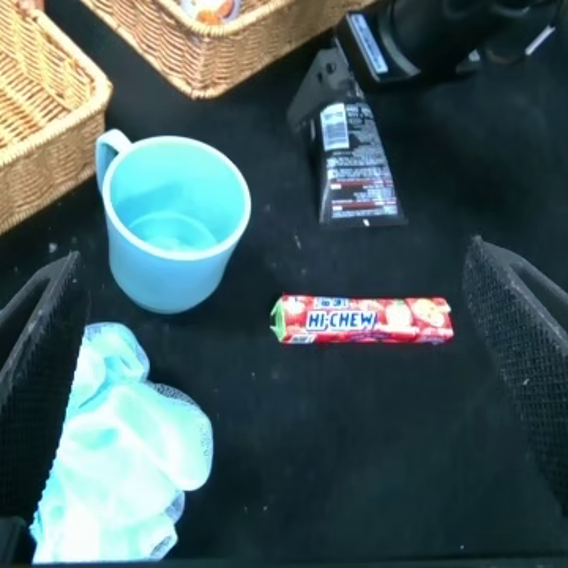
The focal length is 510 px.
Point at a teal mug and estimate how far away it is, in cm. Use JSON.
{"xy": [172, 186], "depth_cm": 31.8}
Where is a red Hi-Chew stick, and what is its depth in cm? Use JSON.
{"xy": [313, 317], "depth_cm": 34.0}
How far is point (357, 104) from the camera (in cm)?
40.9
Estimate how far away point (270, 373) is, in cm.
33.5
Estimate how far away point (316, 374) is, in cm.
34.1
